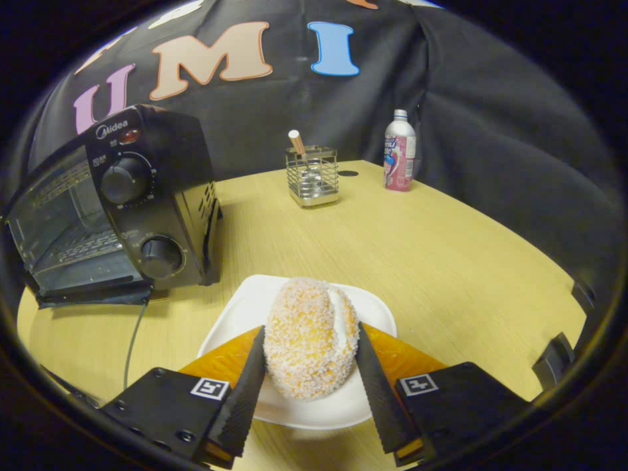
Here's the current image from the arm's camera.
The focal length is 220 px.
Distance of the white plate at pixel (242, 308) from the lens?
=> The white plate at pixel (242, 308) sits about 16.0 centimeters away.
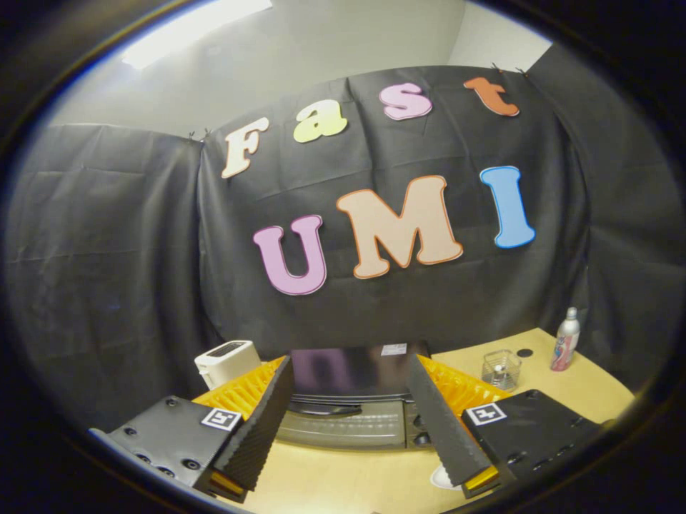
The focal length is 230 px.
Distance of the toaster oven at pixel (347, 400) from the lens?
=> The toaster oven at pixel (347, 400) sits about 27.9 centimeters away.
